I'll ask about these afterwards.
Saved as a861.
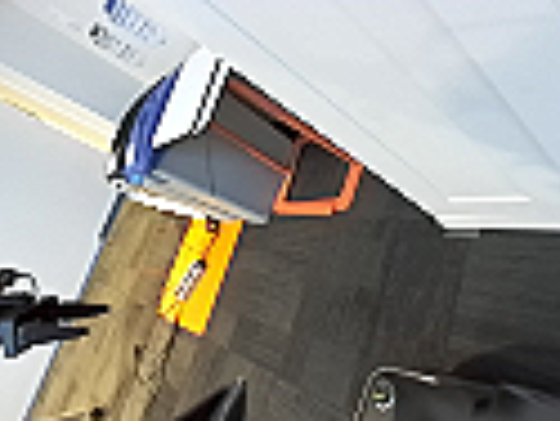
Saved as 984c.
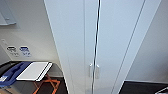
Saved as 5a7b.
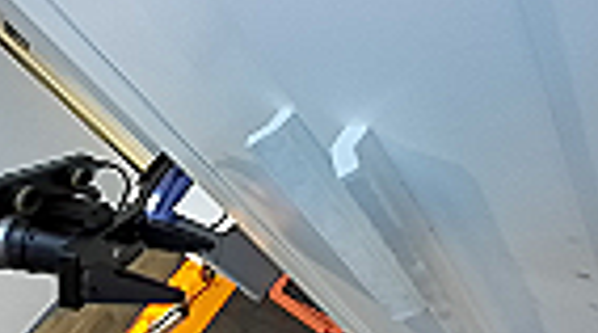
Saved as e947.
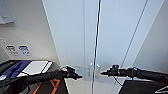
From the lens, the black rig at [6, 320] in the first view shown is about 0.52 metres away.
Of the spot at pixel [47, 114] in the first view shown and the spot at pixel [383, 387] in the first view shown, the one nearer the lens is the spot at pixel [383, 387] in the first view shown.
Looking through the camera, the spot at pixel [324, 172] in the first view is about 1.69 metres away.
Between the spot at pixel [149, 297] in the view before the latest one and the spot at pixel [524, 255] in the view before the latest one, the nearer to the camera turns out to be the spot at pixel [524, 255] in the view before the latest one.
